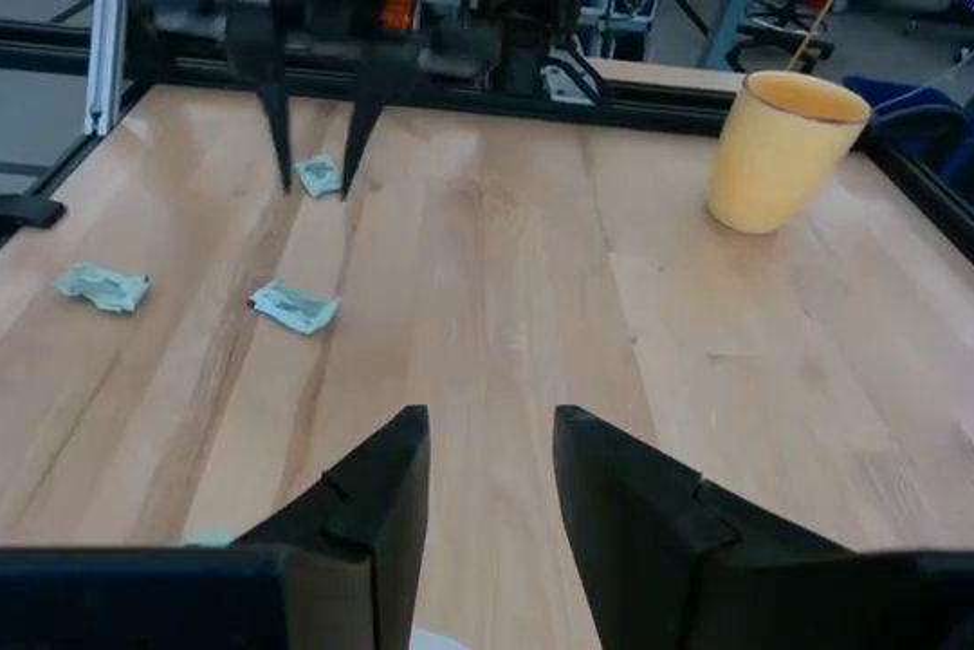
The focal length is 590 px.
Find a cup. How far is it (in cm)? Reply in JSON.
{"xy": [796, 120], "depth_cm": 39.6}
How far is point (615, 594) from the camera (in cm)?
7.8
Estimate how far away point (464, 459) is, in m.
0.30
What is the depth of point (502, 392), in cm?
33.6
